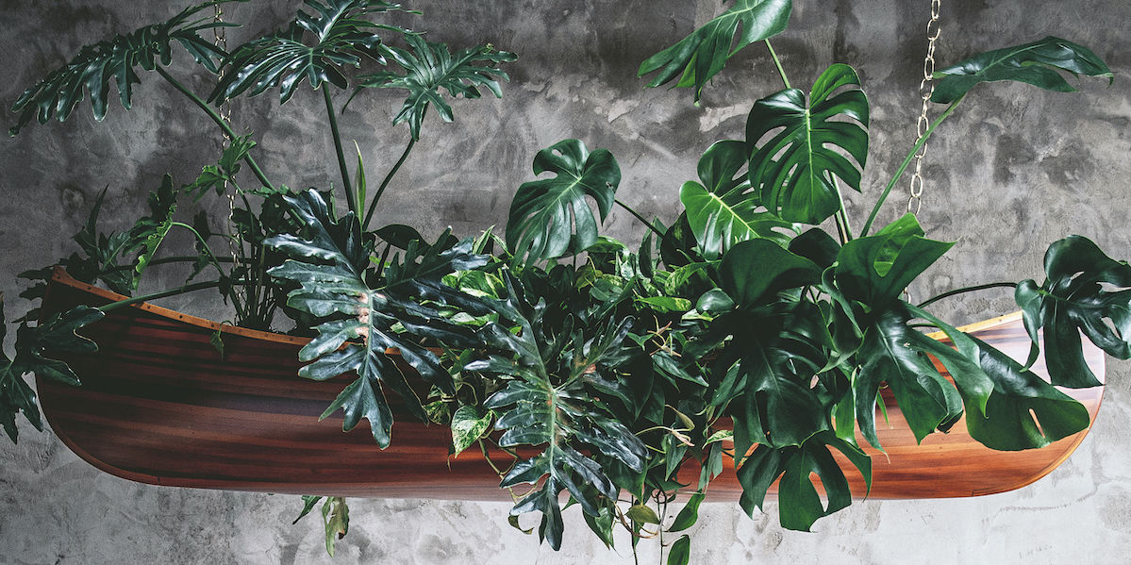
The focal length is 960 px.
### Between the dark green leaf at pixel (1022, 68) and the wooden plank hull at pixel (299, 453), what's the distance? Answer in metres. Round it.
1.7

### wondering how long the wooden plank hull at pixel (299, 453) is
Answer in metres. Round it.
2.1

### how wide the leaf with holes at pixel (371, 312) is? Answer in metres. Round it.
0.4

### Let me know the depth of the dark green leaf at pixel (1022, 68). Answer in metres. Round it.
2.0

